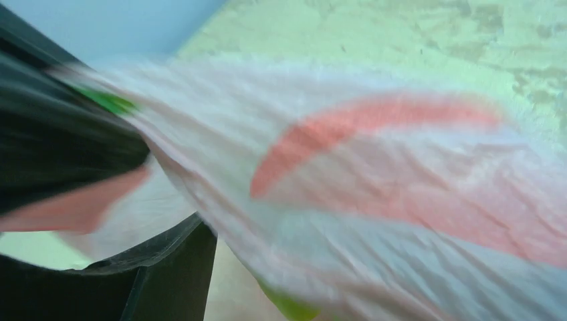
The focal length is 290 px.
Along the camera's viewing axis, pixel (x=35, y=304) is 4.3cm out.
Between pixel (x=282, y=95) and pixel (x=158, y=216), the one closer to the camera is pixel (x=158, y=216).
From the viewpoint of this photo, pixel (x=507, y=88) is 28.0cm away.
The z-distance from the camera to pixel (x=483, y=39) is 32.1cm.
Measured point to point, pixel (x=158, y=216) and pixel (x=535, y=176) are 35.6cm apart.
